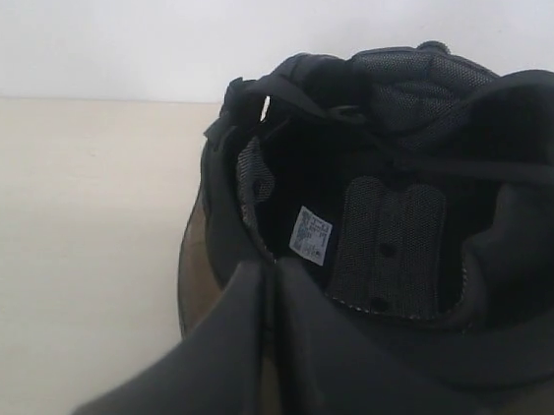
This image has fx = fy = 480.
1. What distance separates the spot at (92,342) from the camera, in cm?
32.7 cm
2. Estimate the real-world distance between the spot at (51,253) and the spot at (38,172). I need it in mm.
135 mm
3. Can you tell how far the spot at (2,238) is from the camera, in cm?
40.7 cm
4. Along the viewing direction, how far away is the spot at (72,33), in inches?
22.9 in
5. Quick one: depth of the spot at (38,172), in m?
0.492 m
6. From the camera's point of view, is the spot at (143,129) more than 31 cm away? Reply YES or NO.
YES
